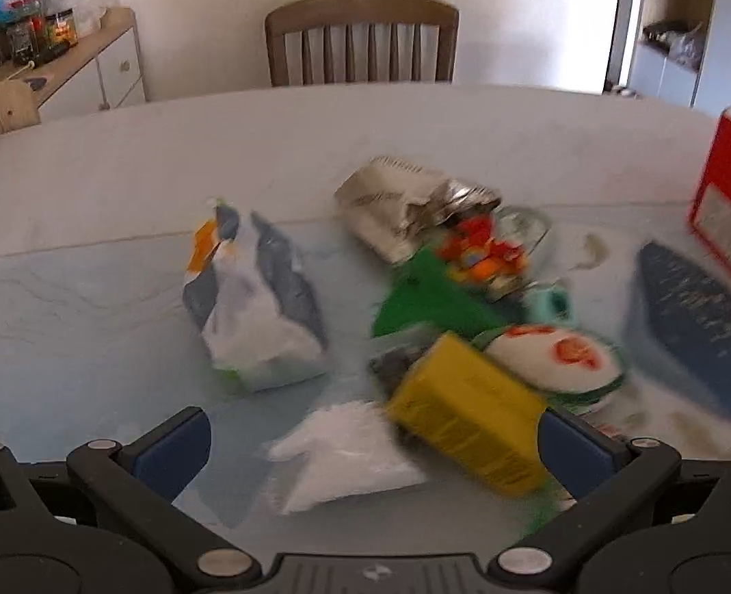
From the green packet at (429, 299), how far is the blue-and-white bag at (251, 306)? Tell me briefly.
About 11.4cm.
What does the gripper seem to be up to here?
It seems to be reaching toward a pile of packets and other items on a table, perhaps to pick one up or sort them.
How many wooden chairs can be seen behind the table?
There is one wooden chair behind the table.
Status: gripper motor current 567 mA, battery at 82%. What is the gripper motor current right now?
567 mA
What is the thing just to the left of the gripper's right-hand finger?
It is a yellow box-shaped object, like a block or a small carton.
